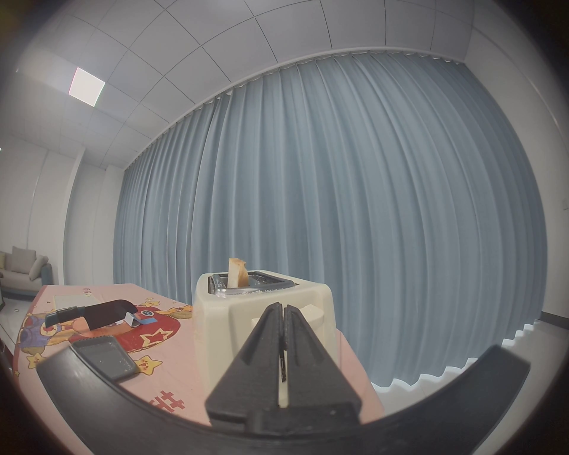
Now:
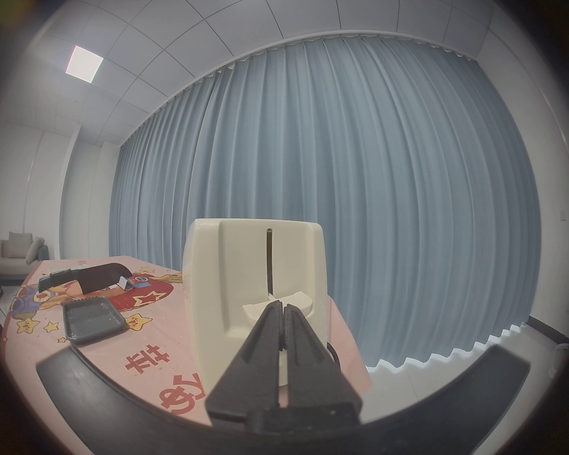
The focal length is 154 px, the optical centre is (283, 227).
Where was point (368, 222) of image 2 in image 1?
[374, 243]
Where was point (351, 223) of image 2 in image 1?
[356, 245]
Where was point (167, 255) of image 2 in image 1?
[172, 282]
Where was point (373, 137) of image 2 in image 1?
[372, 156]
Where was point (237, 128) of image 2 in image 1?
[238, 154]
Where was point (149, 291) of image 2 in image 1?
[156, 329]
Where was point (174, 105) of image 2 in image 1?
[177, 131]
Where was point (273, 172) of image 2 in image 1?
[275, 198]
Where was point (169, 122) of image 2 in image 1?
[172, 147]
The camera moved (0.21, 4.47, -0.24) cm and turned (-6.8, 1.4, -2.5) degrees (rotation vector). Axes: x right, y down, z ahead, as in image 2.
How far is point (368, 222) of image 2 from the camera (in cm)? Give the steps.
In image 1: (374, 243)
Lens distortion: too large to triangulate
Depth ≈ 78.8 cm
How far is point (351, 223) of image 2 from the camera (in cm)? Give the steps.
In image 1: (356, 245)
Lens distortion: small
With the camera's turn undone = (356, 245) rotated by (6.8, -1.4, 2.5) degrees = (350, 230)
Parallax in y = 230 − 223 = 7 px, too small to triangulate
Depth ≈ 80.6 cm
